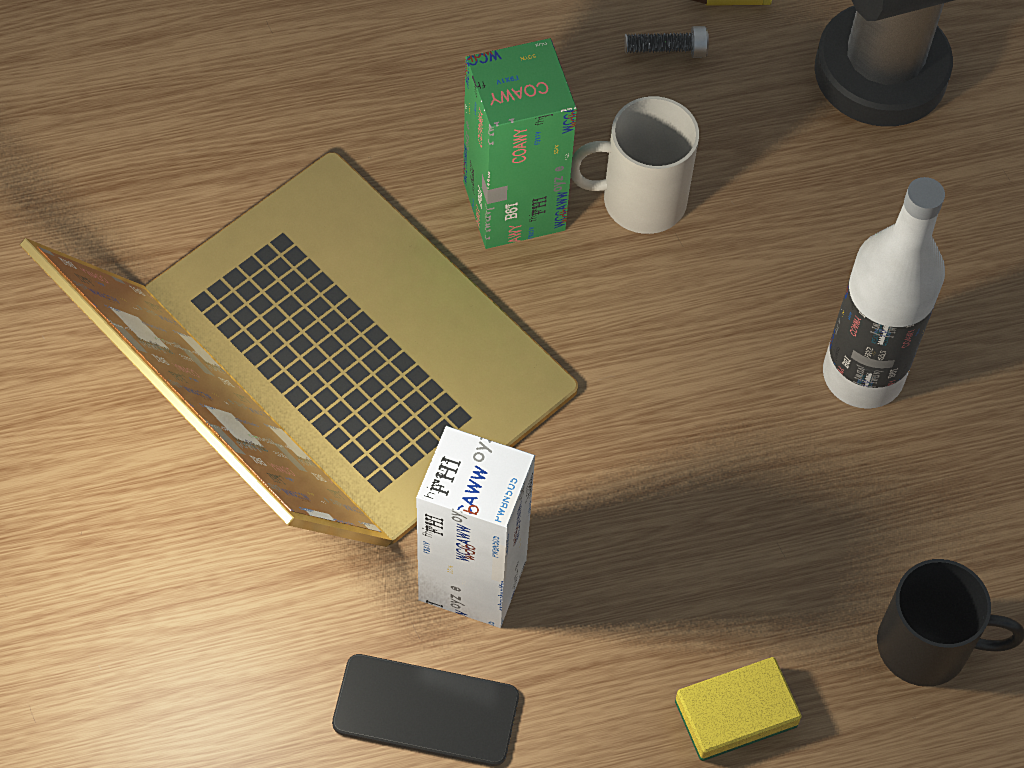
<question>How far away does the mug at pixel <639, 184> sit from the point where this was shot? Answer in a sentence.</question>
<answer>The mug at pixel <639, 184> sits about 2.07 m away.</answer>
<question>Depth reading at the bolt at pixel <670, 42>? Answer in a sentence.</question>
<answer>I'd estimate 2.22 m.</answer>
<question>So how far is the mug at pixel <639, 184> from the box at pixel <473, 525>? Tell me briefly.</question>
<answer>roughly 0.44 m</answer>
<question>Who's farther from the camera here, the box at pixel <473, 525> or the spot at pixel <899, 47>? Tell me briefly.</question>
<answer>Farther: the spot at pixel <899, 47></answer>
